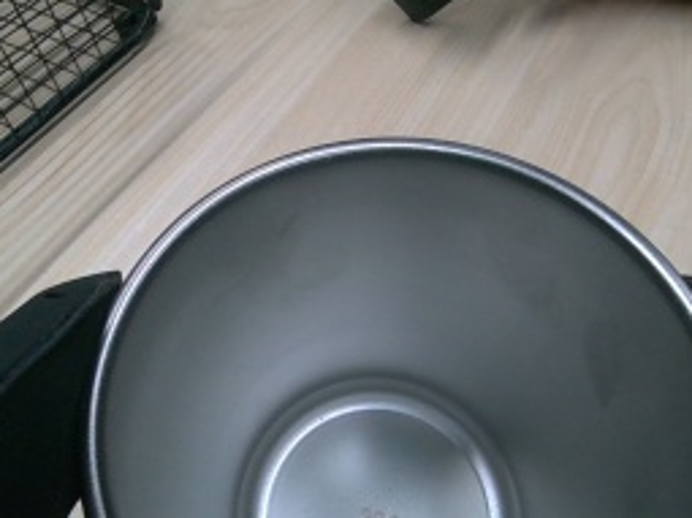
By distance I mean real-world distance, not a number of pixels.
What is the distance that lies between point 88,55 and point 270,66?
0.086 m

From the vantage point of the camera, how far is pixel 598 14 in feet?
0.960

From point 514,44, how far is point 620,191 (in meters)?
0.094

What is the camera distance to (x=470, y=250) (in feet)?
0.341

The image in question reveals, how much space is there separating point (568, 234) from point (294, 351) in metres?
0.056

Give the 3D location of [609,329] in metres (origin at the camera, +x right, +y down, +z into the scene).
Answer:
(0.042, 0.011, 0.094)

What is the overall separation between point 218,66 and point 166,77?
0.024 m

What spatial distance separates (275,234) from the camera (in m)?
0.100

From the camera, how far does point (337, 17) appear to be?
292mm

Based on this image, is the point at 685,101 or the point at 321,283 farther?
the point at 685,101

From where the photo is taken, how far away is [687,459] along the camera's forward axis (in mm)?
81

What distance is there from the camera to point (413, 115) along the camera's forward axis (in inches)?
9.98

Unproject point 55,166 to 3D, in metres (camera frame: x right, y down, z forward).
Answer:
(-0.118, -0.037, 0.239)

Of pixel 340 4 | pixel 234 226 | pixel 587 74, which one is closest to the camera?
pixel 234 226

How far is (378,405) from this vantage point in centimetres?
13.0

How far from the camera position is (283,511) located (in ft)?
0.382

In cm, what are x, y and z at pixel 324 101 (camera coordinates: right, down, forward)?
(-1.0, -6.9, 25.9)

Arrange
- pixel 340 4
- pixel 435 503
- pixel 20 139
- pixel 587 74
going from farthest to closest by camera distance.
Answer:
pixel 340 4, pixel 587 74, pixel 20 139, pixel 435 503

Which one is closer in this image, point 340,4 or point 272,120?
point 272,120

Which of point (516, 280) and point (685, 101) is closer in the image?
point (516, 280)

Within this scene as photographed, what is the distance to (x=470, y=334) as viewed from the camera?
0.379ft

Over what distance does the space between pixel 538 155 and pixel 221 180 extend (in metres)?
0.128
